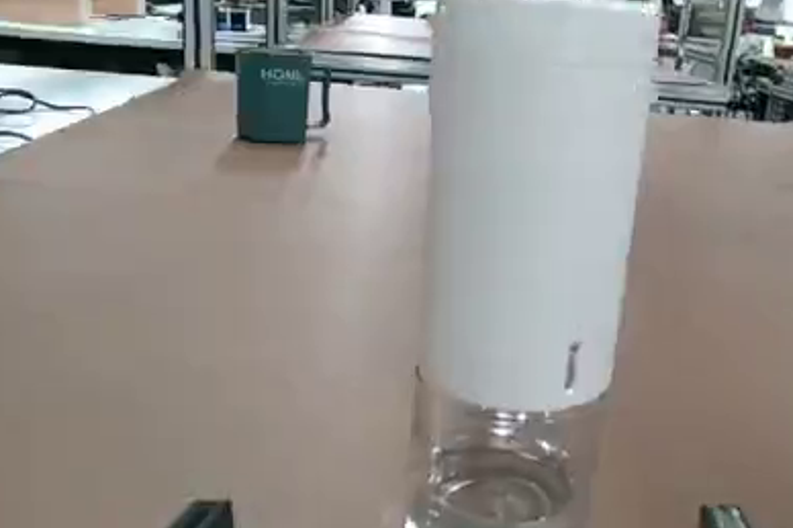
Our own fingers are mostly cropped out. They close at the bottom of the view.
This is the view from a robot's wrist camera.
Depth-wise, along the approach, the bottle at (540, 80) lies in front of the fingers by 6cm.
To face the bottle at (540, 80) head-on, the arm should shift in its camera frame up.
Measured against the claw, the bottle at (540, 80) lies right.
